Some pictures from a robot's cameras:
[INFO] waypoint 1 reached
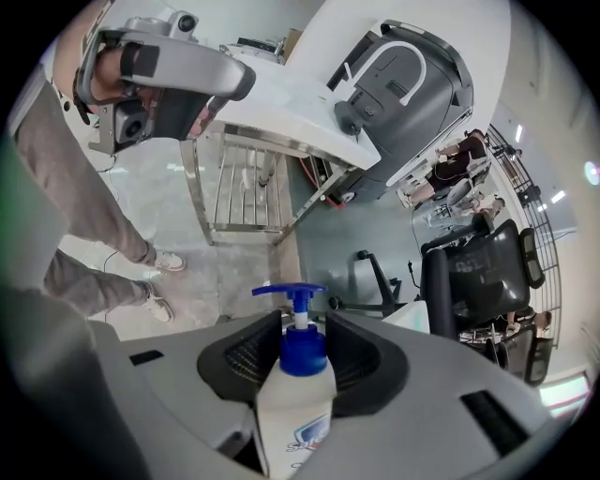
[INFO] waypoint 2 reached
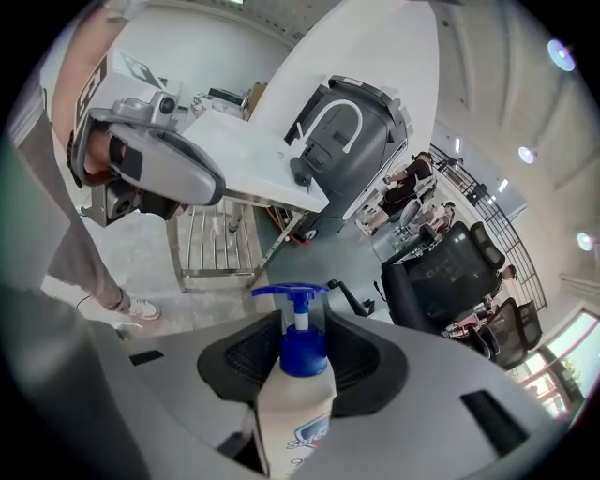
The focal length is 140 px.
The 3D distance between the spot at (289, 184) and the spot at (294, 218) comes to 15.8 cm.
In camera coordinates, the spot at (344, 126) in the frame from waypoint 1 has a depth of 31.4 cm.
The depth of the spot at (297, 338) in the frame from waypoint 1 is 9.2 cm.
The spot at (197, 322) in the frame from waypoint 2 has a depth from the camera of 59.5 cm.
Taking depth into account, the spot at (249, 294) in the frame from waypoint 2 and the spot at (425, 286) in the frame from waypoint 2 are 114.7 cm apart.
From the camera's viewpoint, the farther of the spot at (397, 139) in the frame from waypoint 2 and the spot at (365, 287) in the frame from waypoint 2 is the spot at (365, 287) in the frame from waypoint 2.
